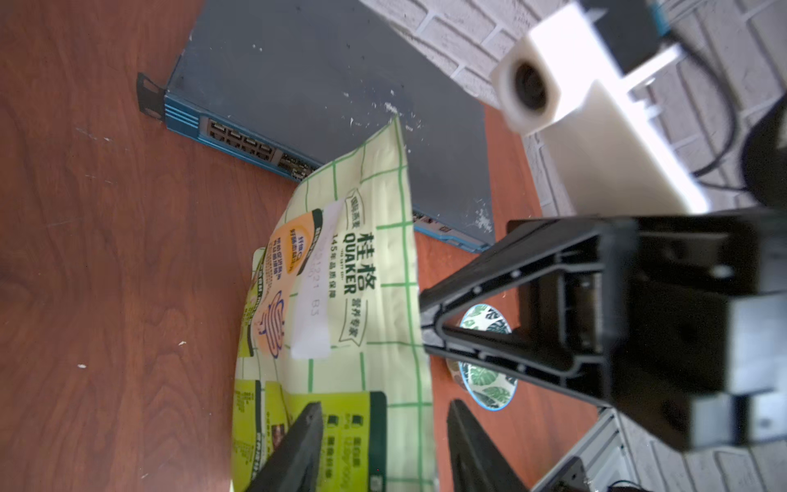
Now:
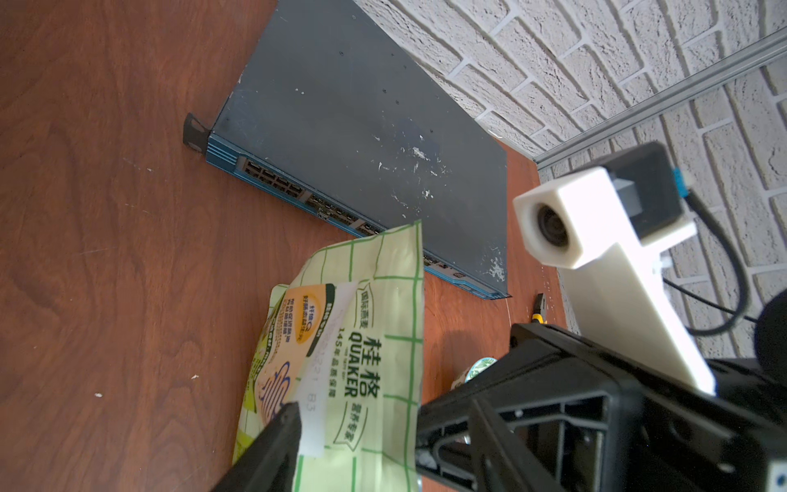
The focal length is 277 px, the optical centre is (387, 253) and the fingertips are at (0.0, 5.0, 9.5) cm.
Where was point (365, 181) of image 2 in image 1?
[337, 138]
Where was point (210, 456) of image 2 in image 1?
[207, 419]
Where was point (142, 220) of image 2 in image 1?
[105, 190]
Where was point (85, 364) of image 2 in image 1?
[63, 336]
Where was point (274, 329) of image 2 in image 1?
[263, 274]
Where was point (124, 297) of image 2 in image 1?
[96, 268]
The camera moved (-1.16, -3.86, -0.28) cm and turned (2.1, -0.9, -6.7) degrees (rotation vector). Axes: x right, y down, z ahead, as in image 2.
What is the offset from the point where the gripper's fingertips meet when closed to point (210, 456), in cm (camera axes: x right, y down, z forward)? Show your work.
Same point in image 1: (207, 419)
Lens distortion: small
With the camera's turn undone = (207, 419) rotated by (-2.1, 0.9, 6.7) degrees = (191, 409)
Parallax in y = 409 − 456 = -47 px
Pixels from centre = 409 − 253 = 156 px
Depth = (focal length × move down − pixels from centre × move ahead) ÷ parallax = (277 × (-3.86) − 156 × (-0.28)) ÷ (-47) = (-1069.22 − (-43.68)) ÷ (-47) = -1025.54 ÷ (-47) = 21.8 cm
Right of the camera ≈ -14.0 cm
Down from the camera ≈ 15.0 cm
Offset = (right, down, depth) − fingertips = (-14.0, 15.0, 21.8) − (0.0, 5.0, 9.5) = (-14.0, 10.0, 12.3) cm
Between the fingers? no
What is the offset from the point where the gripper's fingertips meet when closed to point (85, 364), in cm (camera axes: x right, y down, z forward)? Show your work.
Same point in image 1: (63, 336)
Lens distortion: small
With the camera's turn undone = (63, 336) rotated by (-2.1, 0.9, 6.7) degrees = (62, 308)
Parallax in y = 308 − 364 = -56 px
Pixels from centre = 308 − 253 = 55 px
Depth = (focal length × move down − pixels from centre × move ahead) ÷ parallax = (277 × (-3.86) − 55 × (-0.28)) ÷ (-56) = (-1069.22 − (-15.4)) ÷ (-56) = -1053.82 ÷ (-56) = 18.8 cm
Right of the camera ≈ -20.7 cm
Down from the camera ≈ 7.0 cm
Offset = (right, down, depth) − fingertips = (-20.7, 7.0, 18.8) − (0.0, 5.0, 9.5) = (-20.7, 2.0, 9.3) cm
Between the fingers? no
